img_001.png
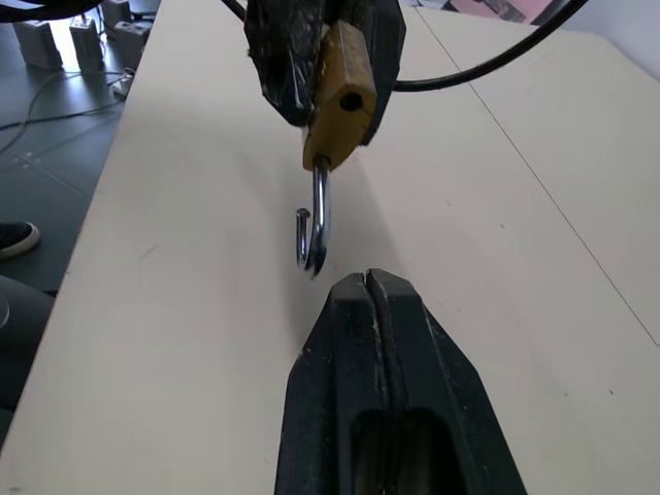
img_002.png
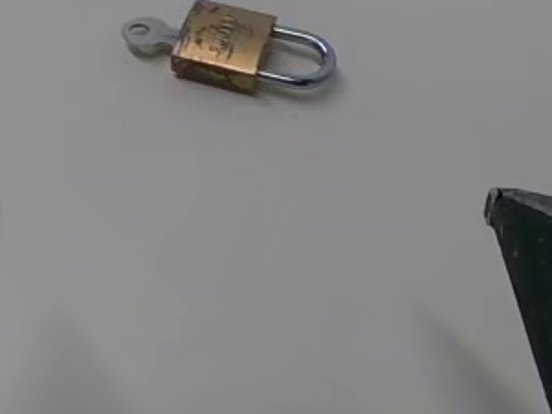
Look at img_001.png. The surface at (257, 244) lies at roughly 26.5 centimeters from the camera.
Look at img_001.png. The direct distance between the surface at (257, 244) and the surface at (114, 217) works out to 9.2 centimeters.
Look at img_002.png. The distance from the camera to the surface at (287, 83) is 18.9 centimeters.
